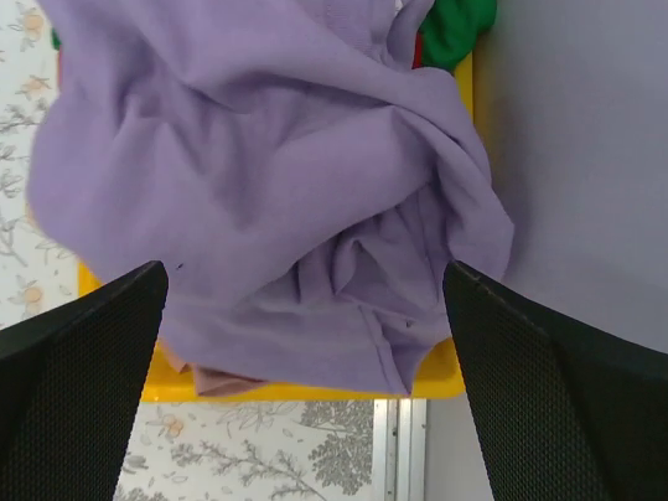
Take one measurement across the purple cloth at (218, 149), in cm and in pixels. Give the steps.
Real size ≈ 19.5 cm
Endpoints: (34, 149), (482, 149)
Apparent size = 482 - 34 = 448 px
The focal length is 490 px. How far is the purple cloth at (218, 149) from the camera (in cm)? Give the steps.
Distance = focal length · real size / apparent size = 490 · 19.5 / 448 = 21.3 cm
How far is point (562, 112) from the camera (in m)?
0.22
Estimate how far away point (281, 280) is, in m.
0.22
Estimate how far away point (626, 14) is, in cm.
17.7
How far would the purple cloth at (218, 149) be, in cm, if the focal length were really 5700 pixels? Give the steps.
Distance = focal length · real size / apparent size = 5700 · 19.5 / 448 = 248.1 cm
